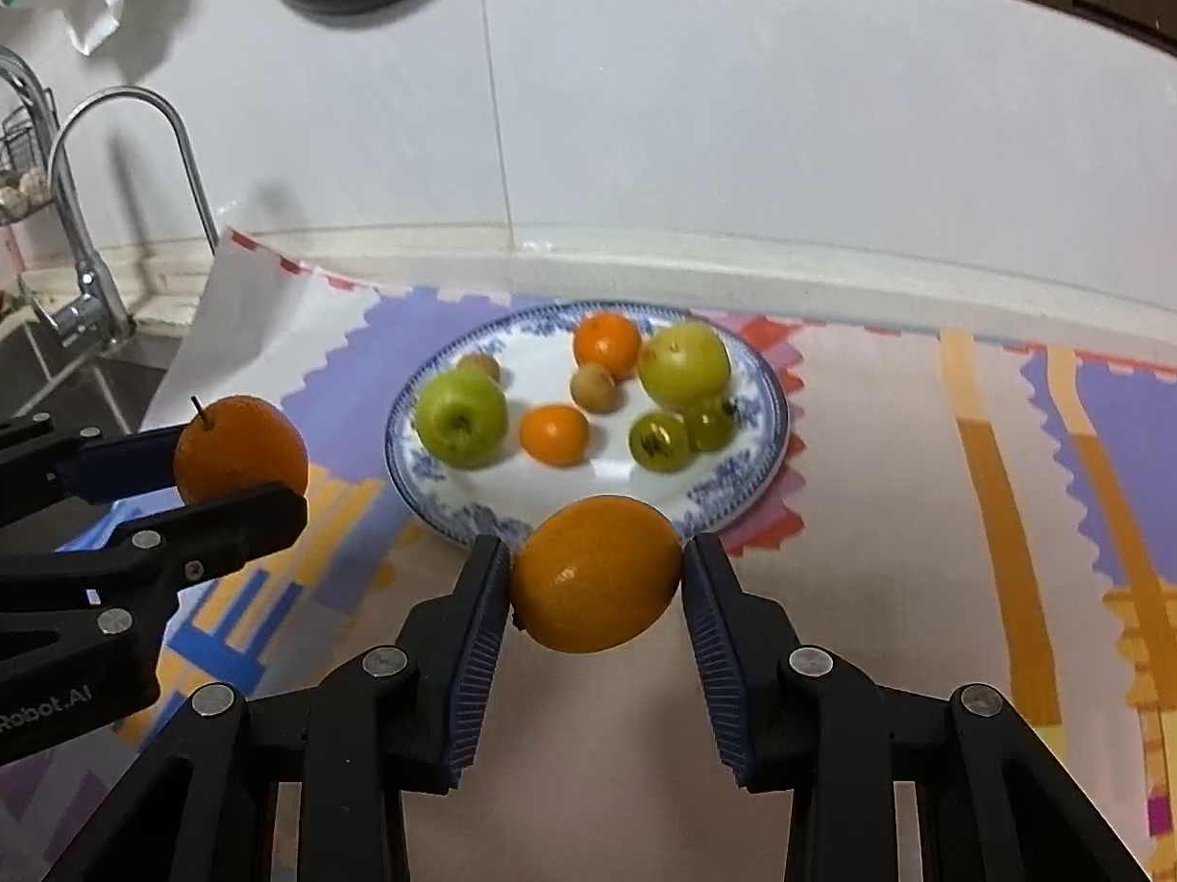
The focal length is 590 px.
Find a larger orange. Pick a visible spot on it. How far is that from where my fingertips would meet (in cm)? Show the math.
Where the fingertips would meet: at (601, 553), depth ≈ 12.9 cm
Larger orange: at (600, 568), depth ≈ 10.9 cm
Forward = object depth − fingertip depth = 10.9 − 12.9 = -2.0 cm
Right of the fingertips ≈ 0.0 cm
Down from the fingertips ≈ -0.3 cm
Straight-line distance = √(forward² + right² + down²) = √((-2.0)² + 0.0² + (-0.3)²) = 2.0 cm
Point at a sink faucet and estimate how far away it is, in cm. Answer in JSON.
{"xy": [98, 307], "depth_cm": 47.9}
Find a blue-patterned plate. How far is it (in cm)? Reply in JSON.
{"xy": [503, 499], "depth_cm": 27.8}
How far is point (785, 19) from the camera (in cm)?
28.3
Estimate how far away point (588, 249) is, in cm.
41.2
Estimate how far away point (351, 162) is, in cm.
42.0
